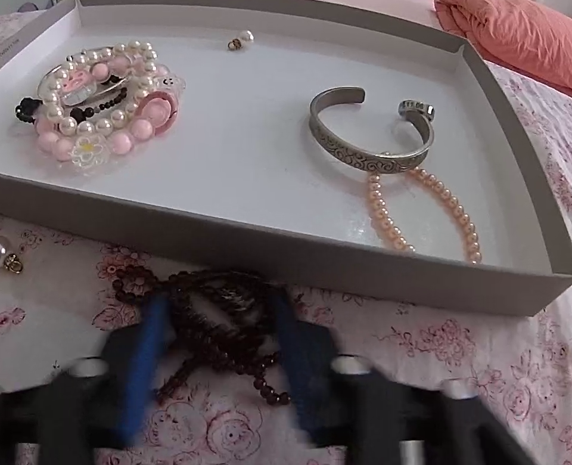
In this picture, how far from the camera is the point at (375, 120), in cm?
20.3
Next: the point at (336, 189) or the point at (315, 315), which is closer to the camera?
point at (315, 315)
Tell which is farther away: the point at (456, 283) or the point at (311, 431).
point at (456, 283)
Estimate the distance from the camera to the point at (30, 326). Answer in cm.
11.0
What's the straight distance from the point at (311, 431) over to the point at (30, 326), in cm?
10.9
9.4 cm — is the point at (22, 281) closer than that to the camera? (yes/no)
No
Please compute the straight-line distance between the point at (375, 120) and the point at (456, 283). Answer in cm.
11.8
